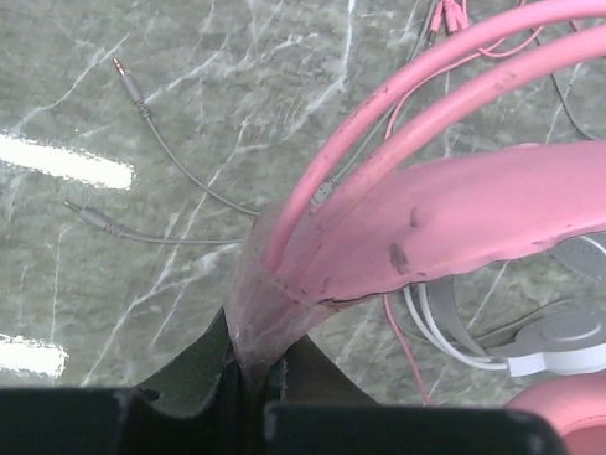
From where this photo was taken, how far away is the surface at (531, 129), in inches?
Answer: 20.4 inches
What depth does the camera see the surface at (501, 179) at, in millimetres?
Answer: 105 millimetres
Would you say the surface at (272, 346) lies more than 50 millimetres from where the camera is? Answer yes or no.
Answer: Yes
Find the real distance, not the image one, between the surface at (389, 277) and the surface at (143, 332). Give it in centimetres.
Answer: 32.3 centimetres
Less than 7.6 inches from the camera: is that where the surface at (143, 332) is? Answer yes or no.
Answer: No
